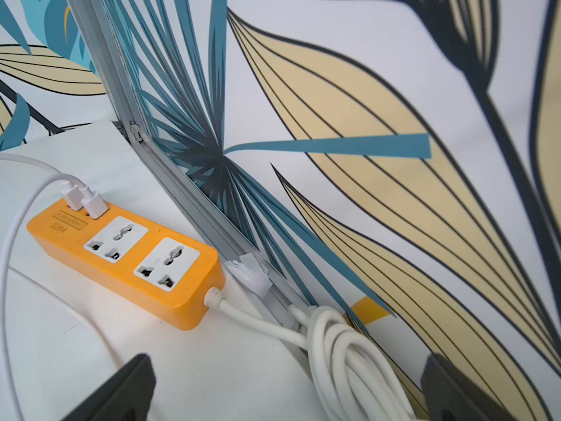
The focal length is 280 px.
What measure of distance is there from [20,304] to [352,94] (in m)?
0.279

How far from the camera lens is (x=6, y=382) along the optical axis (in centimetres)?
18.1

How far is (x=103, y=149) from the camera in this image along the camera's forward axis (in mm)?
374

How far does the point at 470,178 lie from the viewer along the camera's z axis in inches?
4.23

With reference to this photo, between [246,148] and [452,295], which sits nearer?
[452,295]

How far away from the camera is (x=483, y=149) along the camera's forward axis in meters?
0.100

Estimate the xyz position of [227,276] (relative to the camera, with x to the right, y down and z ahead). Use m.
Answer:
(-0.043, 0.051, 0.233)

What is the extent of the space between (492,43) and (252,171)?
7.34 inches

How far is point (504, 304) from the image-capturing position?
0.124 m

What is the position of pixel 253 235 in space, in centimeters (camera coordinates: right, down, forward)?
(-2.9, 2.4, 30.2)

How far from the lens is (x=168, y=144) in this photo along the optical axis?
15.38 inches

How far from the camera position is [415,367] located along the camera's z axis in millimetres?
190

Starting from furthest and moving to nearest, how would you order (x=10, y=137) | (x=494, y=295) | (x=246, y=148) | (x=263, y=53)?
1. (x=10, y=137)
2. (x=246, y=148)
3. (x=263, y=53)
4. (x=494, y=295)

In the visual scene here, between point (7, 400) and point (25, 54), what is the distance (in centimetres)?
39.3

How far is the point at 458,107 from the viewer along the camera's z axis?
10.0cm

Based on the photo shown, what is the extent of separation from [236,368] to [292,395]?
40mm

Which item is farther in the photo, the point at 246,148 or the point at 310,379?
the point at 246,148

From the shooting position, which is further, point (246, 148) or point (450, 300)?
point (246, 148)

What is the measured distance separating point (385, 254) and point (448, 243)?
0.042m

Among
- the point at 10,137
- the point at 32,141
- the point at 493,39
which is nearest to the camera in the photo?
the point at 493,39

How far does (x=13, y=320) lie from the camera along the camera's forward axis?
0.213 meters

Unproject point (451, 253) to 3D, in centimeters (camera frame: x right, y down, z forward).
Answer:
(8.2, 1.9, 13.1)

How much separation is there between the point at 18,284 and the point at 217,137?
7.89 inches
